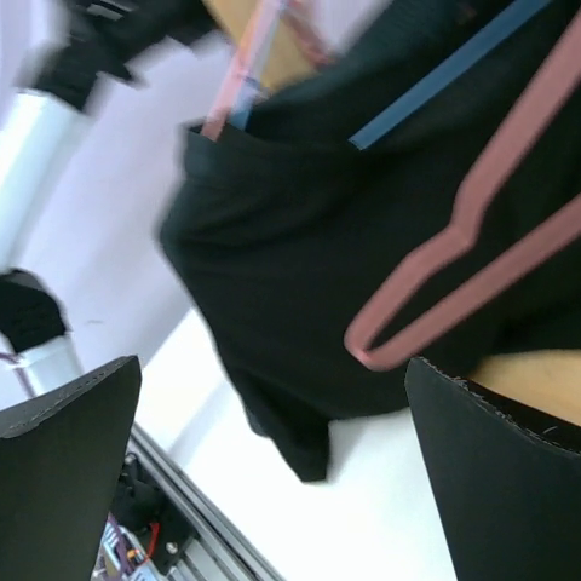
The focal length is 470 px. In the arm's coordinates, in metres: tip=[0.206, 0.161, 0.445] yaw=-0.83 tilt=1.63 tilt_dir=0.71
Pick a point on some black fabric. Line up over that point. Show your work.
Black fabric: at (287, 224)
Where the gripper would land: (512, 578)
Gap right in the image ≈ -0.039 m
Gap up in the image ≈ 0.169 m
Image right, in the arm's axes = (cos(yaw), sin(yaw)) = (cos(-0.83), sin(-0.83)) = (0.675, -0.738)
Image up, in the arm's axes = (-sin(yaw), cos(yaw)) = (0.738, 0.675)
Move = gap right * image right + gap up * image up = -0.039 * (0.675, -0.738) + 0.169 * (0.738, 0.675) = (0.098, 0.143) m
Target = tip + move = (0.206, 0.161) + (0.098, 0.143) = (0.304, 0.304) m
Length of the move = sqrt(0.098^2 + 0.143^2) = 0.173 m
Lined up before the move (within 0.02 m)? 0.173 >= 0.02, so no
